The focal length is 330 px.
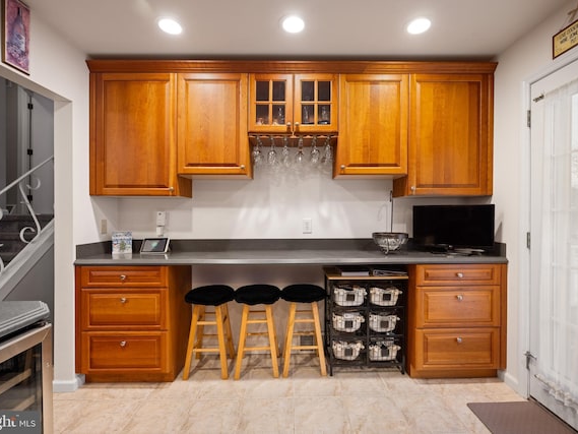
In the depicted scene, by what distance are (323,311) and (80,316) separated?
1881 mm

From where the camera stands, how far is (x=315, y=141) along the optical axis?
8.54ft

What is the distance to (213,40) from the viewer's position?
235 centimetres

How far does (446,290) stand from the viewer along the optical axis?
7.78 feet

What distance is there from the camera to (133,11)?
2.04 meters

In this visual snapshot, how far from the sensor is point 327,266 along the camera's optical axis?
279 cm

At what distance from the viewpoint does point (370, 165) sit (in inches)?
100

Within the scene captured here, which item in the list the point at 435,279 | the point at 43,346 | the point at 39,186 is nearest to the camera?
the point at 43,346

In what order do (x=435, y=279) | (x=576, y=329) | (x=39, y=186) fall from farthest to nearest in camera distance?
(x=39, y=186) > (x=435, y=279) > (x=576, y=329)

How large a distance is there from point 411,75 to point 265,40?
1.16 meters

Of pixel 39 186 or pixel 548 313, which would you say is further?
pixel 39 186

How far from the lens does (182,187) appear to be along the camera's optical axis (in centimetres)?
267

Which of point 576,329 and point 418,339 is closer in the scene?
point 576,329

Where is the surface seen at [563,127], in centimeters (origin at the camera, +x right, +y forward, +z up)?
(164, 191, 53)

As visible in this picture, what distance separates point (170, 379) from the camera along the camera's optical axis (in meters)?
2.40

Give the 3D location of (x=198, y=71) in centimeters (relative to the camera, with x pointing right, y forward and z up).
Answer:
(-70, 253, 113)

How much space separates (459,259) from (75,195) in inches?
111

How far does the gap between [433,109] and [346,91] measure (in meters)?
0.70

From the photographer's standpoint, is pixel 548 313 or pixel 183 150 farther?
pixel 183 150

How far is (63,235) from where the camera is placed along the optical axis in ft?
7.62

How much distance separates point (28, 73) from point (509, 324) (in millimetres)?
3601

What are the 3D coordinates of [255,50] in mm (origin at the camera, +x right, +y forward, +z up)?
(-252, 2477, 1268)

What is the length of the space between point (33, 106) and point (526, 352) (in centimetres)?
577
